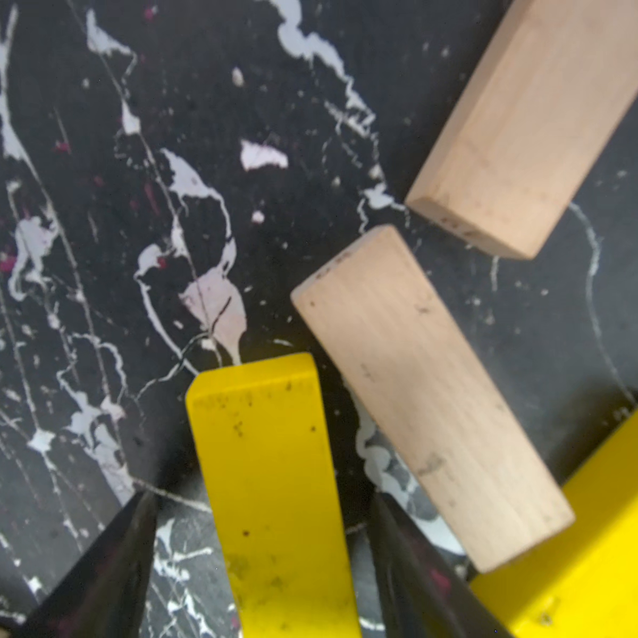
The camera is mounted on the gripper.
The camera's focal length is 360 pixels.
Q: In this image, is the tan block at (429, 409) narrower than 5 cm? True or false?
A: True
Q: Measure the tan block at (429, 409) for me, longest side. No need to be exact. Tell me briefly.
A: Roughly 7 cm at its longest.
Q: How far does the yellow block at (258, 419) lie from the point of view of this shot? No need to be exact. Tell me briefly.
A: Around 7 cm.
